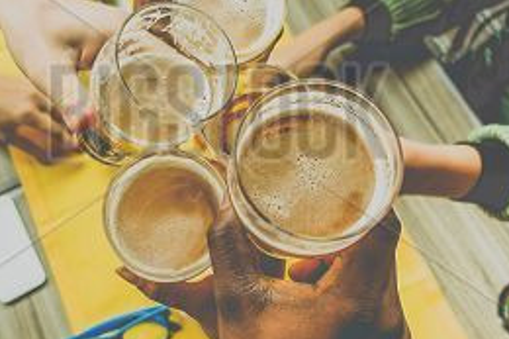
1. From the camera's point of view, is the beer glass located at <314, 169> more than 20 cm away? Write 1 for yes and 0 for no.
1
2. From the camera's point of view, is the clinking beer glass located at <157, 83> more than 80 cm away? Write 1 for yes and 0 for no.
0
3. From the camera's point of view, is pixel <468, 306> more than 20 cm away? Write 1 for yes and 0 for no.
1
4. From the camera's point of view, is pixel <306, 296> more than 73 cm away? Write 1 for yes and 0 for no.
0
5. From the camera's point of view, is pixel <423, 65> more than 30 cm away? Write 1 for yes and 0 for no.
1
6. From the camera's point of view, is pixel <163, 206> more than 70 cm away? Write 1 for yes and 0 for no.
0
